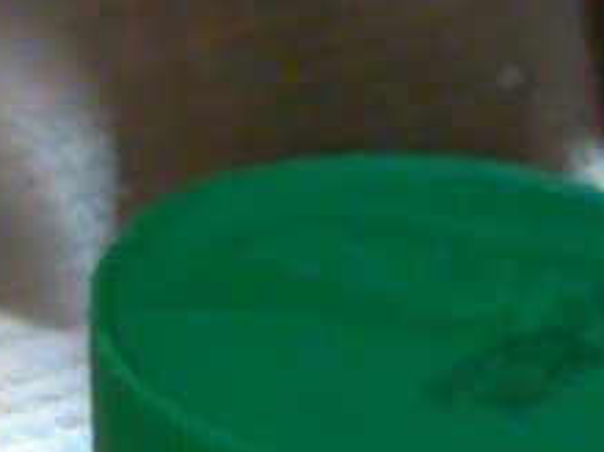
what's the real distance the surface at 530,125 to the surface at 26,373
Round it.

About 7 centimeters, straight-line.

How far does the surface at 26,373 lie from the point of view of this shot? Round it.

Roughly 13 centimeters.

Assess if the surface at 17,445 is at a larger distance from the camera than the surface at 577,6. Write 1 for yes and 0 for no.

1

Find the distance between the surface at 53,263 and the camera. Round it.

It's about 12 centimeters away.

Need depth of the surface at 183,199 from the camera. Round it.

Around 10 centimeters.

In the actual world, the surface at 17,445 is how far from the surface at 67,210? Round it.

About 4 centimeters, straight-line.

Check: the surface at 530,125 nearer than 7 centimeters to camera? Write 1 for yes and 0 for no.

0

